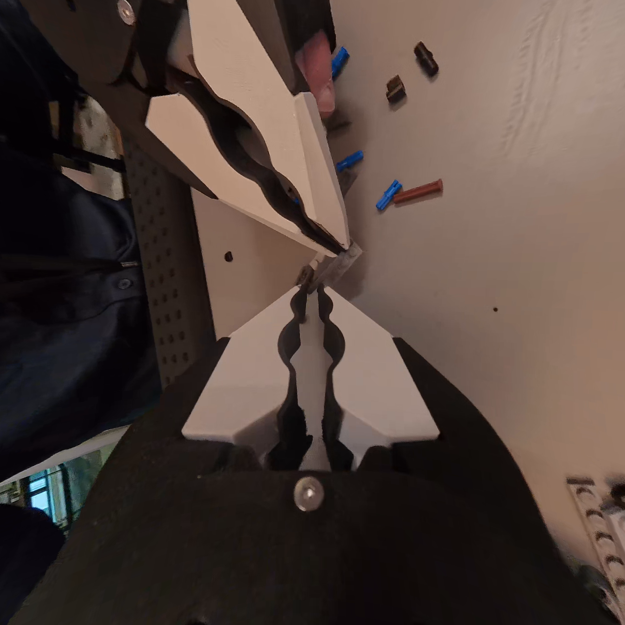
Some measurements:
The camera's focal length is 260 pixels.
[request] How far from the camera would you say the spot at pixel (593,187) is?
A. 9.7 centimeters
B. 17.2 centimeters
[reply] A
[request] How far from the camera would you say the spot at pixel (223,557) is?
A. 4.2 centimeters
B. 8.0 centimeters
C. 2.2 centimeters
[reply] A
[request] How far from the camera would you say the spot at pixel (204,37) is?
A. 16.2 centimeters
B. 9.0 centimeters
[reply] B
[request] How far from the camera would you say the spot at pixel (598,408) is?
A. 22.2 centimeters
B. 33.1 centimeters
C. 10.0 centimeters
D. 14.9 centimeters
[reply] C
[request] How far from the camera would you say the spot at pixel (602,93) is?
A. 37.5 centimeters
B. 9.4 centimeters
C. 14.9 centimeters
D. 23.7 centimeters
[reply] B
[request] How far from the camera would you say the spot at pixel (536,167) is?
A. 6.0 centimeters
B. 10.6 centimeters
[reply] B
